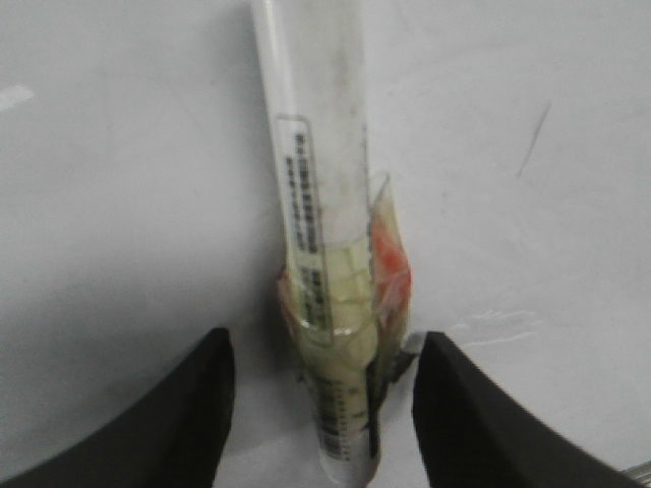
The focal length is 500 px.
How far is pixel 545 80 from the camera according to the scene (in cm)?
10.4

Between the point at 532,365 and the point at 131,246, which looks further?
the point at 532,365

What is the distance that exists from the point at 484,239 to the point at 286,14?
73 mm

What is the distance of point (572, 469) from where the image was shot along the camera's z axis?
66 millimetres

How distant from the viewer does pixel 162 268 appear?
0.11 meters

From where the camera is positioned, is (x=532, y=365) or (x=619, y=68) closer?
(x=619, y=68)

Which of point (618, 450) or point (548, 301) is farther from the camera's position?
point (618, 450)

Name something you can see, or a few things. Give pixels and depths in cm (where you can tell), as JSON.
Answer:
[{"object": "thin dark stroke", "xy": [537, 130], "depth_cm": 10.8}, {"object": "clear marker", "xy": [320, 203]}]

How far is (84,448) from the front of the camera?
0.07 metres

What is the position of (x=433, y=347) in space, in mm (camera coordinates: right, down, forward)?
(22, 25, 103)

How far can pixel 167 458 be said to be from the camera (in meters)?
0.07

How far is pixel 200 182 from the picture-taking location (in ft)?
0.33

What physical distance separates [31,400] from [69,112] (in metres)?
0.07

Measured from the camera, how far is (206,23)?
3.50 inches

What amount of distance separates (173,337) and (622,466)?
15.1 cm

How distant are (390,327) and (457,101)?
0.159 ft

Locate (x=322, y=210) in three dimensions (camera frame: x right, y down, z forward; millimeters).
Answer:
(-1, -2, 80)

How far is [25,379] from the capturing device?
0.11 meters
